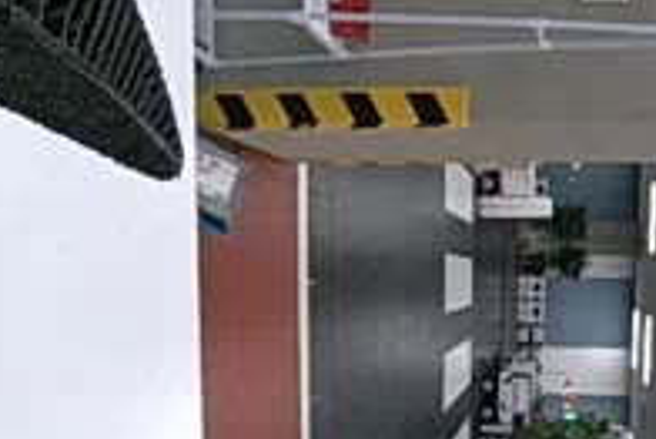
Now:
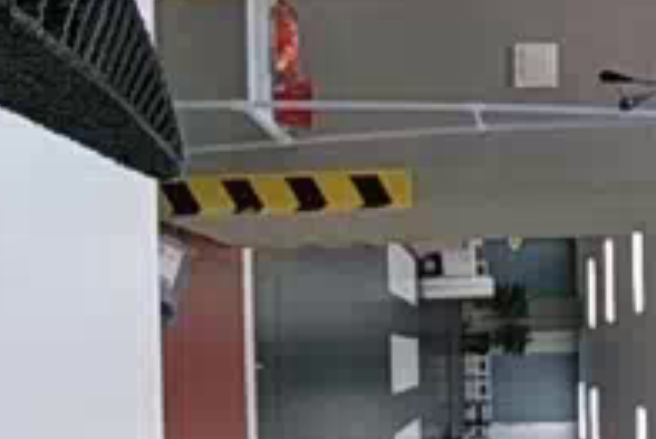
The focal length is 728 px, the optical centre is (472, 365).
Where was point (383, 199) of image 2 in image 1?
[439, 118]
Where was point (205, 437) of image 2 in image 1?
[259, 350]
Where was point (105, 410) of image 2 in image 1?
[141, 350]
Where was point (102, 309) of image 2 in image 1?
[137, 250]
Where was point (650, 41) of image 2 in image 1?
out of view
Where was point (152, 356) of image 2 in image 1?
[189, 295]
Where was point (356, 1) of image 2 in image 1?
out of view
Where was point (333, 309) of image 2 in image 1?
[387, 227]
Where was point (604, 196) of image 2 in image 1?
out of view
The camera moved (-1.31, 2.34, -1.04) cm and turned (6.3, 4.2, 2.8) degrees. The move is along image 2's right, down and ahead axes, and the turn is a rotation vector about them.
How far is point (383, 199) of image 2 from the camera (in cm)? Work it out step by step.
Match in image 1: (439, 118)
Lens distortion: small
Corrected for the turn = (439, 118) rotated by (-6.3, -4.2, -2.8) degrees = (377, 206)
Parallax in y = 206 - 199 = 7 px, too small to triangulate
Depth ~ 208.8 cm
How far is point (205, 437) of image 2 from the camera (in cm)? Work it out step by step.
Match in image 1: (259, 350)
Lens distortion: small
Corrected for the turn = (259, 350) rotated by (-6.3, -4.2, -2.8) degrees = (200, 443)
Parallax in y = 443 - 437 = 6 px, too small to triangulate
Depth ~ 277.9 cm
